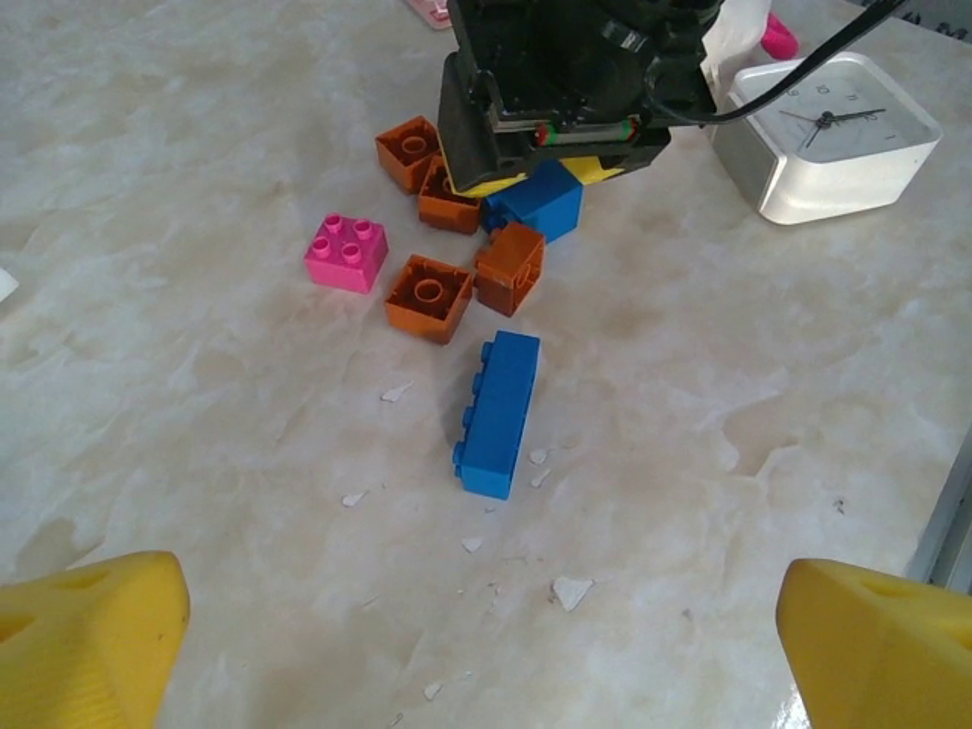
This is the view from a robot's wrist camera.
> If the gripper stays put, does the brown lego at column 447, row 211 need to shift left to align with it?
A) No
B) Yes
A
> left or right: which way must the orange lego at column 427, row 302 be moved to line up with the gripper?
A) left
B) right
B
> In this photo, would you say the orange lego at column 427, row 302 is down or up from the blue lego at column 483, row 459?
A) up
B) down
A
